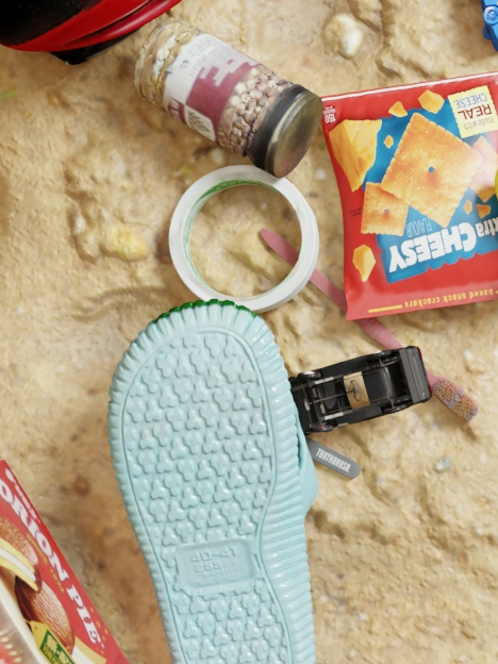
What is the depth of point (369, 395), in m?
0.59
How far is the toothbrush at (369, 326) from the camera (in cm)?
62.8
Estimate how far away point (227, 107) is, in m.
0.57
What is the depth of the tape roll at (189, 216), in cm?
62.1
